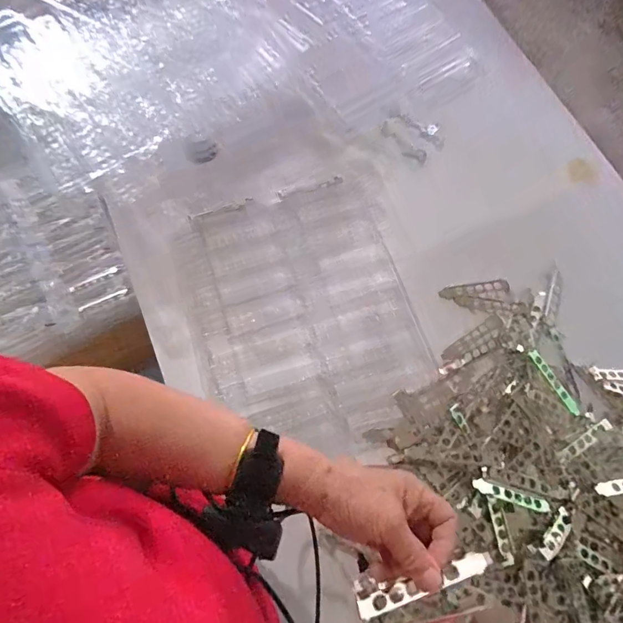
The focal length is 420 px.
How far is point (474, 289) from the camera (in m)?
0.711
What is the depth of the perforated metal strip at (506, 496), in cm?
57.6
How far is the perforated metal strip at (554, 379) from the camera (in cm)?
65.3
